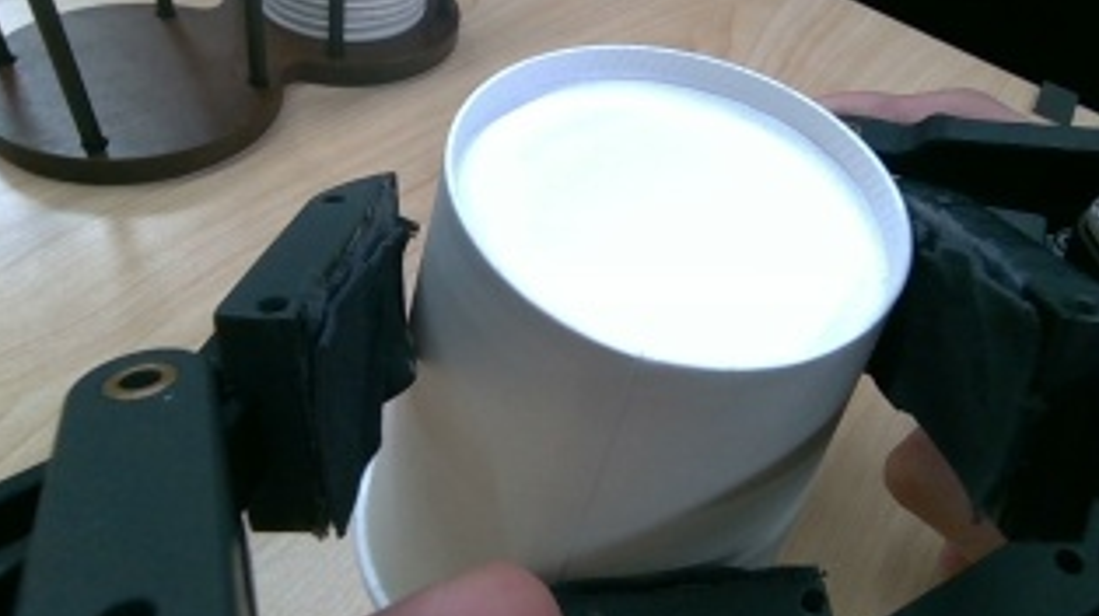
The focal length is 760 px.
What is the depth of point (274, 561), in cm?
18.0
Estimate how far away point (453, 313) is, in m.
0.086
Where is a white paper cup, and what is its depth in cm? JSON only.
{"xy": [666, 257], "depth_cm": 8.7}
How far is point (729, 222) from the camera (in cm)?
9.2
